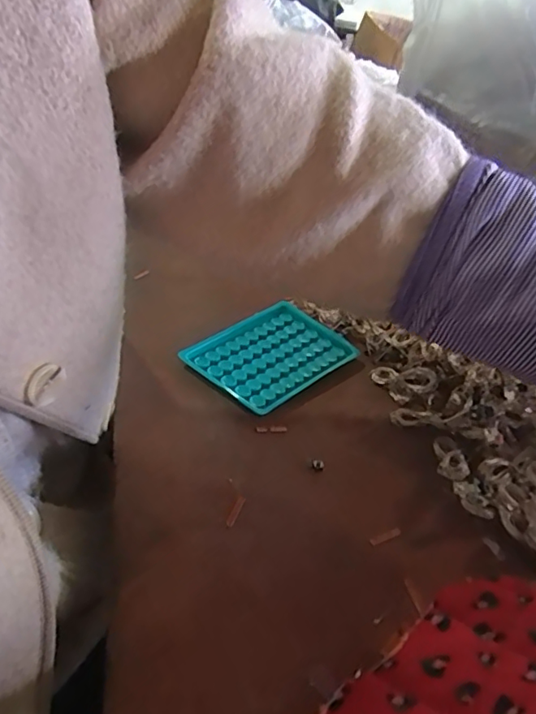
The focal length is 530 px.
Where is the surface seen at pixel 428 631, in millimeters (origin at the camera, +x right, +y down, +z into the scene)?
(78, 134, 258)

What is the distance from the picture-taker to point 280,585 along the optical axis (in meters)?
0.277

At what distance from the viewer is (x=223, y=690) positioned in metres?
0.233

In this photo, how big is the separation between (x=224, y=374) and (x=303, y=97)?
229 mm

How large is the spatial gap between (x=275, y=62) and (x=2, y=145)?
12.3cm

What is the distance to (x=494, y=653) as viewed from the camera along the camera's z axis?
25.5 cm

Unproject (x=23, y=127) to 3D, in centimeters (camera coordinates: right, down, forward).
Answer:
(-9.7, -9.1, 21.0)

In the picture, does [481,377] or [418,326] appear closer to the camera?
[418,326]

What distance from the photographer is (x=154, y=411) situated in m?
0.383

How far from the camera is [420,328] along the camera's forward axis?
29.9cm

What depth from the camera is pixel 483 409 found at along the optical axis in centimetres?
39.4

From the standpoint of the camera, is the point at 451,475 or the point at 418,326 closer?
the point at 418,326

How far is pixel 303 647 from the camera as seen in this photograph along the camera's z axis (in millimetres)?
252

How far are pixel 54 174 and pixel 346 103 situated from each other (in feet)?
0.459

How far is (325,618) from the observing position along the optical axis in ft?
0.870

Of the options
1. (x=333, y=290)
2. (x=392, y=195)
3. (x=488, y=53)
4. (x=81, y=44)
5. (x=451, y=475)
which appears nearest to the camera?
(x=81, y=44)

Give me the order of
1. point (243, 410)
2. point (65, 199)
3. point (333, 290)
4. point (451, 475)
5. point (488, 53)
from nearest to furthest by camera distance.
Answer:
point (65, 199), point (333, 290), point (451, 475), point (243, 410), point (488, 53)

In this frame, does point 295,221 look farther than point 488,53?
No

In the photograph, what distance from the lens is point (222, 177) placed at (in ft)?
0.868

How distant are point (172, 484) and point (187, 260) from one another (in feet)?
0.993

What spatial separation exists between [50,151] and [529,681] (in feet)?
1.044

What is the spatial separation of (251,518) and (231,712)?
0.104 m

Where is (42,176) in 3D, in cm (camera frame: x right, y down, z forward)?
(-9.5, -7.6, 22.3)
